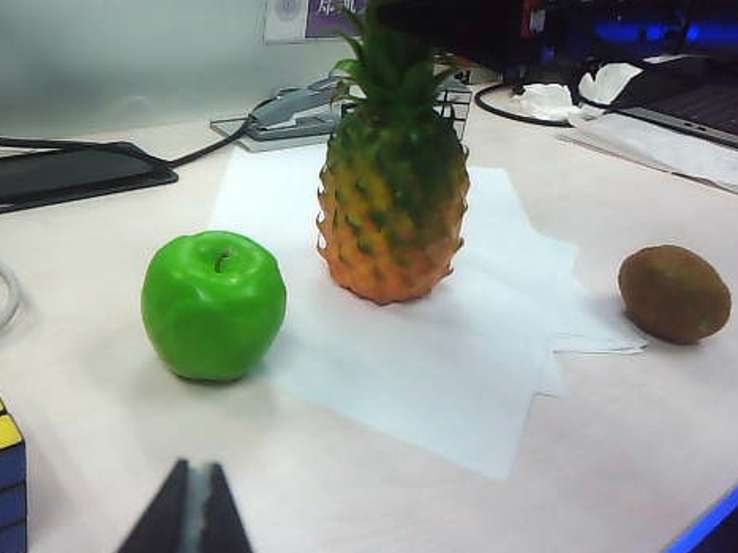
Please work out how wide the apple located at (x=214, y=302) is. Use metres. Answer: Around 0.076 m
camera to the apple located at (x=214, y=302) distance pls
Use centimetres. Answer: Around 36.2 cm
